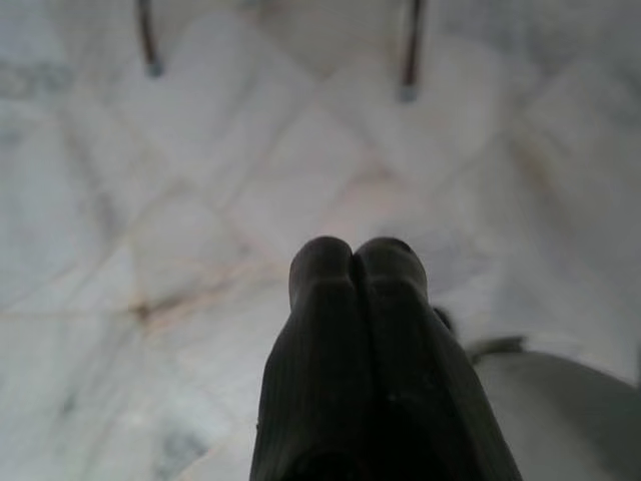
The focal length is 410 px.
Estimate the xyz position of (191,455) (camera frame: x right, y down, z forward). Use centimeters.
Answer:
(-20.3, 33.5, 64.0)

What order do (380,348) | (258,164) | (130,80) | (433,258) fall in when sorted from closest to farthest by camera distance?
(380,348) → (433,258) → (258,164) → (130,80)

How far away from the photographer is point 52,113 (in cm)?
79.5

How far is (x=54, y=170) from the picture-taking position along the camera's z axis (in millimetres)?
771

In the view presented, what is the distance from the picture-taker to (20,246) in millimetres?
758

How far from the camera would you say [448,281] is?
600 millimetres

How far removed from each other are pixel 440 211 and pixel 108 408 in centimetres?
61.5

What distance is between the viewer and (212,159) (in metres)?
0.68

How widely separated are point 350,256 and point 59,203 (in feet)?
2.70

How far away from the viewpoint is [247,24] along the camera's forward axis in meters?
0.76

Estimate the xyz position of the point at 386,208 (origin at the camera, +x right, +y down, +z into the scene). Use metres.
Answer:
(0.097, -0.047, 0.623)

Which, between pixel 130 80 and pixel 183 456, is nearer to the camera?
pixel 183 456

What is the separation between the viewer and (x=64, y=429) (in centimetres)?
68.3

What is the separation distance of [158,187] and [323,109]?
1.001ft

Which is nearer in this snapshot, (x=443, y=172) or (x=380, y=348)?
(x=380, y=348)

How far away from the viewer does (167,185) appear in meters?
0.69

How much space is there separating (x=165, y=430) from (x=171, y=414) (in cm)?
2.7

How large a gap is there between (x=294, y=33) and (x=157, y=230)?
0.42 metres

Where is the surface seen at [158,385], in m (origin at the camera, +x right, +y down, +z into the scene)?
(-0.261, 0.232, 0.658)

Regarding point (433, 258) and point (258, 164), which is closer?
point (433, 258)

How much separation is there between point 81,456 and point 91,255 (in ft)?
1.08

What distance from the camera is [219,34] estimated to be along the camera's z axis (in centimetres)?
76.2

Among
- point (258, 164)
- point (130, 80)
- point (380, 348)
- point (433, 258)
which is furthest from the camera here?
point (130, 80)
